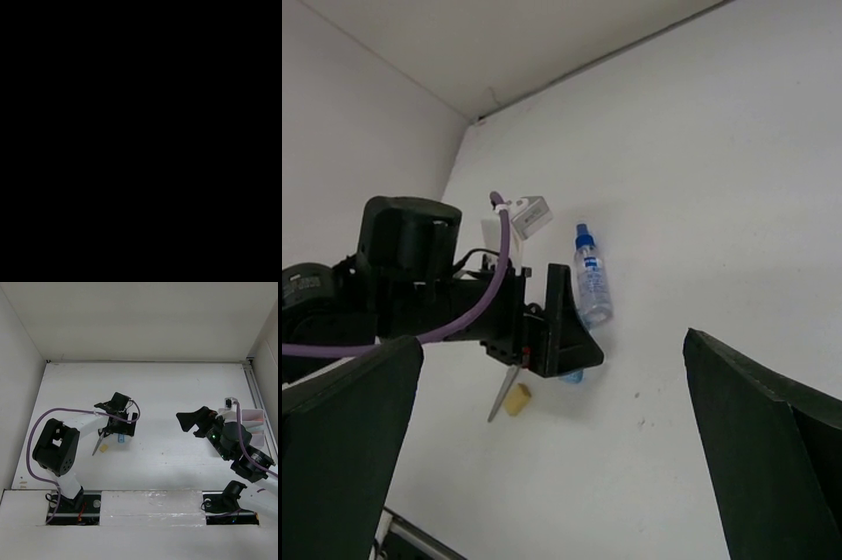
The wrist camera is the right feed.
[request] does the bottle at (x=591, y=281) sit further than 27 centimetres away from the lens
[reply] Yes.
[request] How much is the distance from the point at (x=671, y=322) to the bottle at (x=591, y=281) in cm? No need to be exact. Say it as you would aloud.
[reply] Ten centimetres.
[request] Tell me how far it is between the point at (x=325, y=445) and the point at (x=309, y=148). Use cm. No need to be exact. Say it as you would aloud.
[reply] Eighty-two centimetres.
[request] Tell me how far it is between the point at (x=742, y=529) and the point at (x=316, y=505). Use cm. No need to be exact. Say it as you would aloud.
[reply] Nine centimetres.
